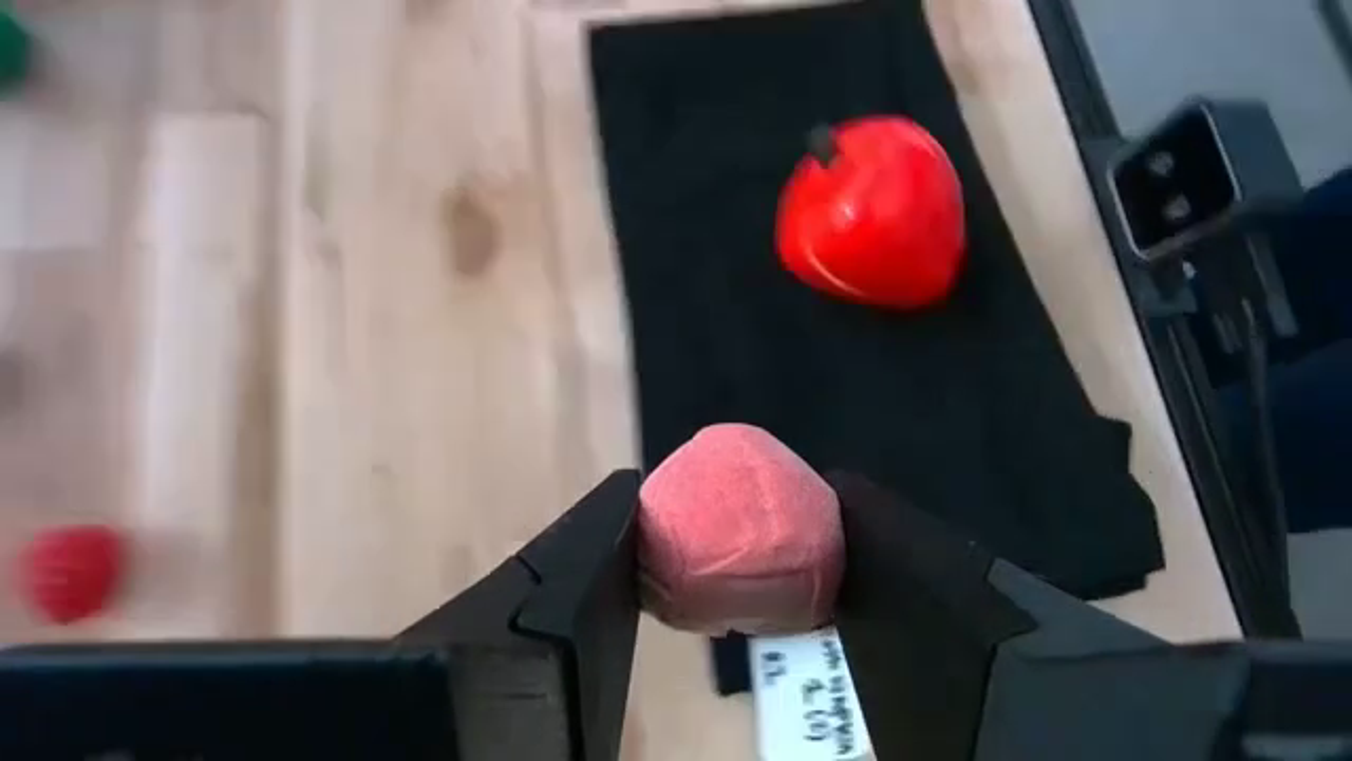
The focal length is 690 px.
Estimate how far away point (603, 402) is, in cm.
23.6
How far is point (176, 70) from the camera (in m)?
0.252
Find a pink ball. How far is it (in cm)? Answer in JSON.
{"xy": [740, 514], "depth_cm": 8.6}
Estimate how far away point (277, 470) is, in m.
0.218
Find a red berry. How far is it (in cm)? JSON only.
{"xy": [72, 552], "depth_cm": 18.7}
